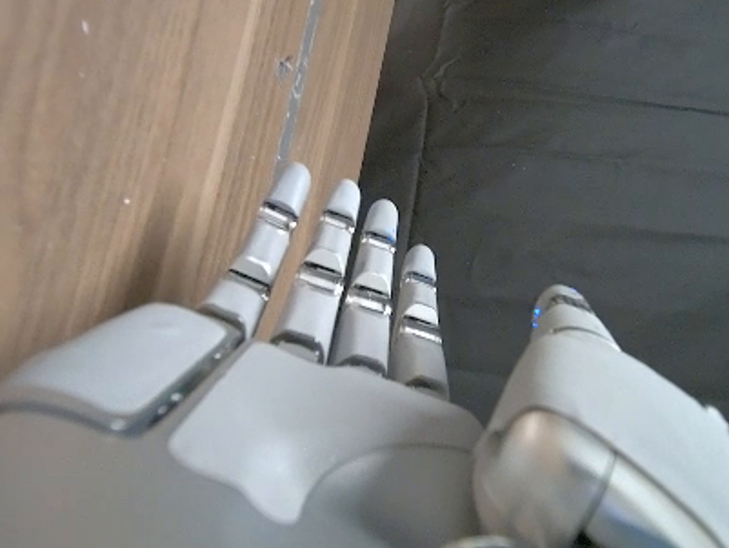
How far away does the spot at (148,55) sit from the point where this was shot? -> 0.170 metres.
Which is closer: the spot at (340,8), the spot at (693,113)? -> The spot at (340,8).
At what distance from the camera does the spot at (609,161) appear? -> 0.543 metres.
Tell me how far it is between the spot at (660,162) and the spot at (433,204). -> 0.328 metres.
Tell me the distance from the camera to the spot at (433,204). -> 0.570 metres.
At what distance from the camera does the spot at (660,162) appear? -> 0.535 metres.
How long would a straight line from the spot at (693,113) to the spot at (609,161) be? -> 0.137 metres.
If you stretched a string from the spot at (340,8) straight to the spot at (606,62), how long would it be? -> 0.416 metres.
